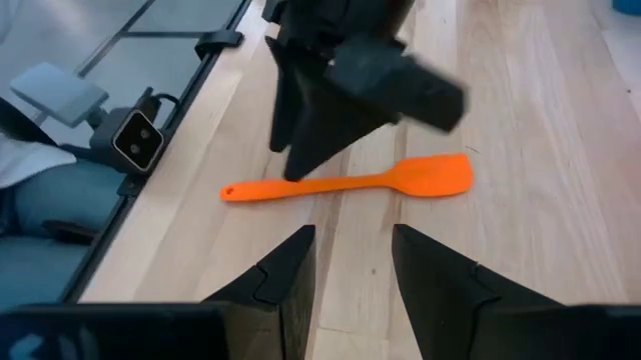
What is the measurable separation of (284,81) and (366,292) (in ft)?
0.51

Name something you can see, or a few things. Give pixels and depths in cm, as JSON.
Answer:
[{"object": "spatula", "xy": [350, 184], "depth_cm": 26.9}]

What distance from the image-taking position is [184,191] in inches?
11.42

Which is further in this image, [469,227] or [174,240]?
[174,240]

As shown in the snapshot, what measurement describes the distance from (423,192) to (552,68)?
19.6 cm

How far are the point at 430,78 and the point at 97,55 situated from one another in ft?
8.29

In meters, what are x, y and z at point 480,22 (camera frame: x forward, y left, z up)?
(0.368, -0.181, 0.183)

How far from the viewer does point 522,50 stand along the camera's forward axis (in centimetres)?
33.2

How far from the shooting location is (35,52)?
2.13 metres

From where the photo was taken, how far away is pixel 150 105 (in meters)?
0.32

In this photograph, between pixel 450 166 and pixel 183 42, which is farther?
pixel 183 42

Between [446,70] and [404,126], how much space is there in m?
0.09

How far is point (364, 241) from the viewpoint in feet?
0.79

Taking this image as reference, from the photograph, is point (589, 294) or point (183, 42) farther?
point (183, 42)

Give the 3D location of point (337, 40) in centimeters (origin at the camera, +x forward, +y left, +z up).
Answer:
(17.9, -0.8, 7.8)

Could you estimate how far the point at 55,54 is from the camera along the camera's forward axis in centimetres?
209.5

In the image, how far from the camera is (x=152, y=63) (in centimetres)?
192.0

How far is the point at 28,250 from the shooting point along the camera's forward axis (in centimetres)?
47.7
